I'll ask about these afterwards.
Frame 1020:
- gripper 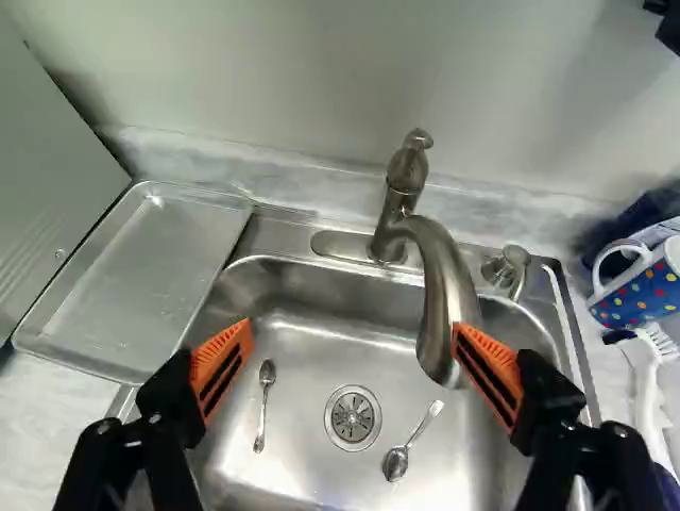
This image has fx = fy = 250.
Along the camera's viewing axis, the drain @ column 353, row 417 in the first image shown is 20.2 in out.
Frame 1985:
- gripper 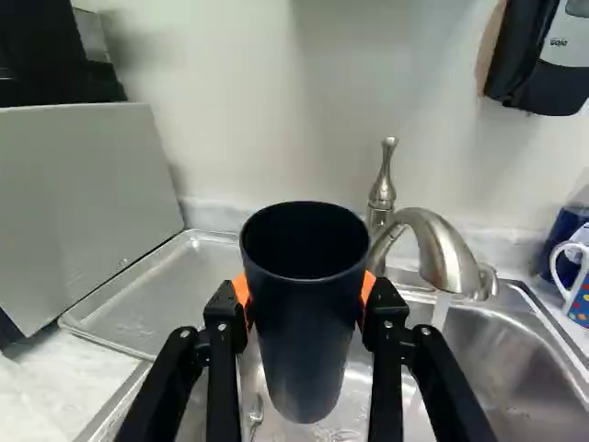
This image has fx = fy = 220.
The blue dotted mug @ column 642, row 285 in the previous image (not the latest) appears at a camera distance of 12.7 in.
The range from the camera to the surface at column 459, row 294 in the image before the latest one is 7.4 in.
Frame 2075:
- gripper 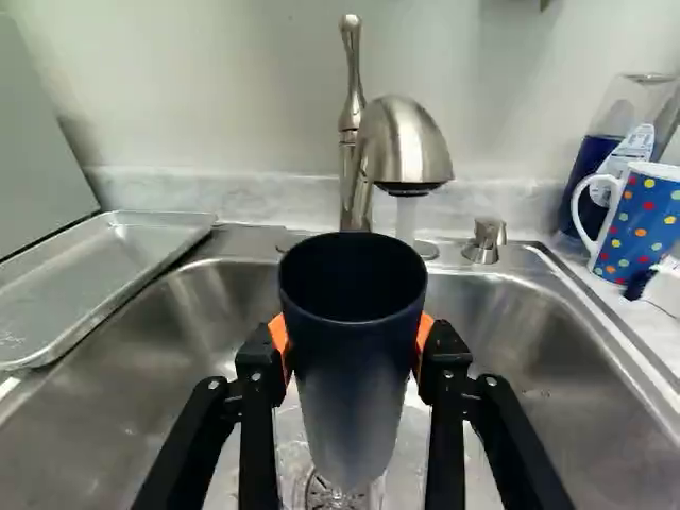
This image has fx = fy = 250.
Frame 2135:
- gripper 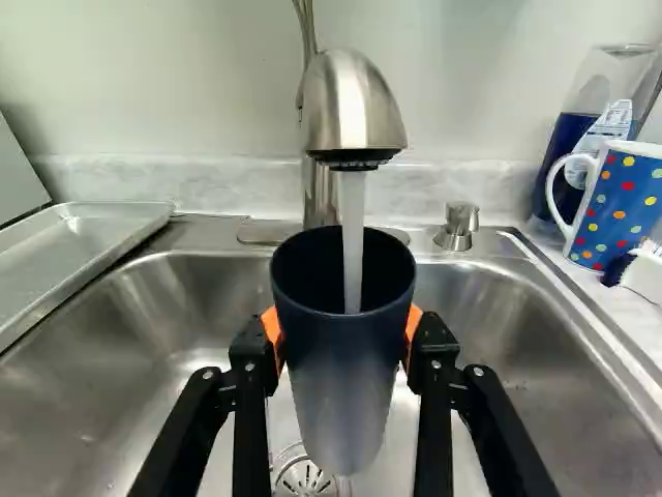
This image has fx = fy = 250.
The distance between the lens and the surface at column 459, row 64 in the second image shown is 14.2 in.
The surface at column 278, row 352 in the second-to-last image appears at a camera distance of 5.3 in.
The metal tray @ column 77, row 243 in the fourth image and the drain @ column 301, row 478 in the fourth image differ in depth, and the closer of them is the drain.
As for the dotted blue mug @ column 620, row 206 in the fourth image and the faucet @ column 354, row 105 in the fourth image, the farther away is the dotted blue mug.
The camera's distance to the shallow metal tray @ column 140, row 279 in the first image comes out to 15.9 in.
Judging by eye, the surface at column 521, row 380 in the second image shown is 13.9 in from the camera.
